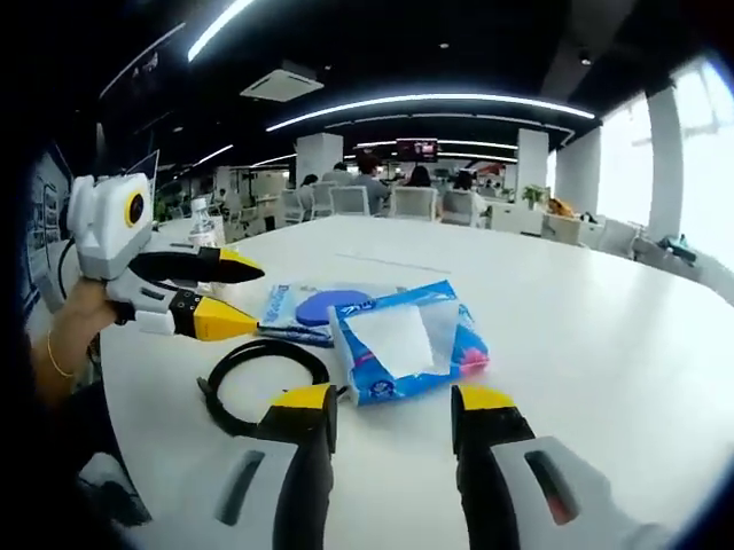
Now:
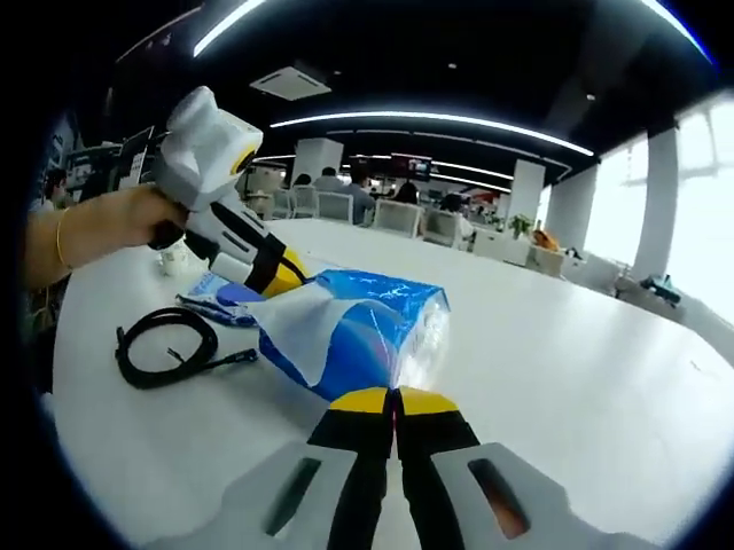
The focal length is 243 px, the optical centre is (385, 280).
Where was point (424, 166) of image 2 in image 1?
[431, 148]
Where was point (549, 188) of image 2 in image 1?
[555, 154]
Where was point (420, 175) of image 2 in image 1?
[428, 157]
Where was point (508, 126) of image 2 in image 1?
[506, 97]
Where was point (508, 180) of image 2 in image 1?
[513, 150]
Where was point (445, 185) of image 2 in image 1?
[450, 162]
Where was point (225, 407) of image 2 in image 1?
[393, 436]
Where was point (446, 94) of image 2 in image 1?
[440, 73]
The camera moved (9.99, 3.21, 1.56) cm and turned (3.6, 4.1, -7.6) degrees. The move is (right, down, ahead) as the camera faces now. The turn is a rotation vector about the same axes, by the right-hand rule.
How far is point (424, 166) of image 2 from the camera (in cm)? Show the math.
Match in image 1: (431, 148)
Lens distortion: too large to triangulate
Estimated depth ~ 356.7 cm
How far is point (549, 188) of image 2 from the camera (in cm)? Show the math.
Match in image 1: (555, 154)
Lens distortion: too large to triangulate
Estimated depth ~ 458.5 cm
